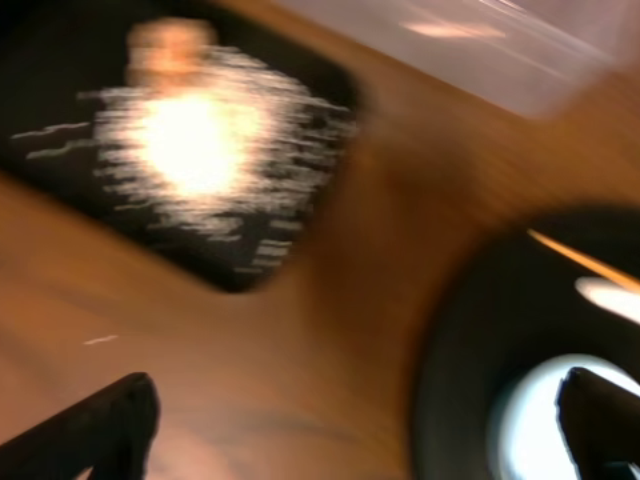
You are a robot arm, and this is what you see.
* **depth of the spot at pixel (354, 359):** 31 cm
* **the spot at pixel (276, 130) → the spot at pixel (255, 164) length:** 3 cm
* **the spot at pixel (83, 443) vs the spot at pixel (208, 316) nearer:** The spot at pixel (83, 443)
* **the spot at pixel (354, 359) distance from the spot at pixel (160, 311):** 14 cm
* **camera depth of the spot at pixel (255, 164):** 34 cm
* **depth at the spot at pixel (276, 130):** 34 cm
* **sensor-to-spot at pixel (184, 88) distance:** 35 cm
